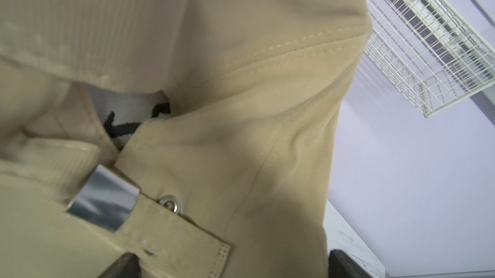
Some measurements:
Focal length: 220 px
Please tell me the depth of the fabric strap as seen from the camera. 9.5 centimeters
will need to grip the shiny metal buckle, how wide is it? 2.1 centimeters
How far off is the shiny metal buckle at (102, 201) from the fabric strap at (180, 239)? 3.5 centimeters
